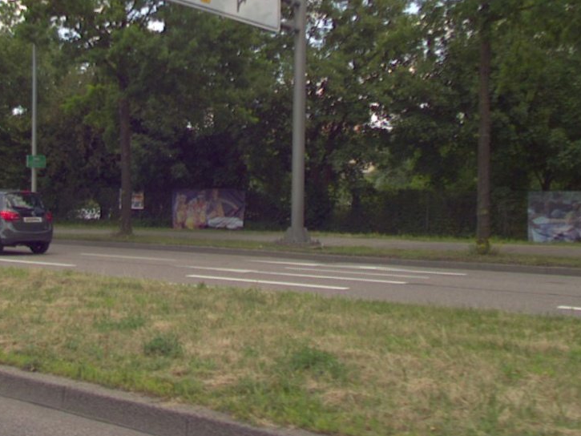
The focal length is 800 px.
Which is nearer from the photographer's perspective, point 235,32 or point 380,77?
point 235,32

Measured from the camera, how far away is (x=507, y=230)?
29832 millimetres

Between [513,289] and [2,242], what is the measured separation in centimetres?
1101

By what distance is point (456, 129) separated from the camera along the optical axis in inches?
1129

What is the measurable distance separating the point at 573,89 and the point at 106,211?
19047 millimetres

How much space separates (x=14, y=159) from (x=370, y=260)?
24.9 m

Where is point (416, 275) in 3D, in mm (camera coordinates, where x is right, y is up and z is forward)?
(2352, -1072, 16567)

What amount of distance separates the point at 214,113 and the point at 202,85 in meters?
1.50

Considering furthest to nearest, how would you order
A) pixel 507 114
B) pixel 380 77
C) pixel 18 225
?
pixel 380 77 > pixel 507 114 > pixel 18 225

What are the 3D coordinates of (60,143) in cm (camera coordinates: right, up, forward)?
(-1117, 348, 3782)

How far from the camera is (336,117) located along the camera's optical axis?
107 ft

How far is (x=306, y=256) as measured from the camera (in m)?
20.2

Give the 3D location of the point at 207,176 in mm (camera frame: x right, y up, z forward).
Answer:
(-3382, 1637, 32688)

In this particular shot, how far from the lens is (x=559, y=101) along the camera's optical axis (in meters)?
28.2

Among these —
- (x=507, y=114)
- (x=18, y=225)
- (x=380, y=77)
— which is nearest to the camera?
(x=18, y=225)

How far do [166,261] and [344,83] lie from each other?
43.9 ft

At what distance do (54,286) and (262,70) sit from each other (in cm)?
1642

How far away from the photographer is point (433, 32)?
20869 mm

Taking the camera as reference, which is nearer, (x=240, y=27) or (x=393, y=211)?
(x=240, y=27)

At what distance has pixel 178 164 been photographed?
32.5 metres

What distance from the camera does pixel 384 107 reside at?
95.4 ft

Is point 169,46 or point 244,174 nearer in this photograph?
point 169,46

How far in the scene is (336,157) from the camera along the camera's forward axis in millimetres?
29319
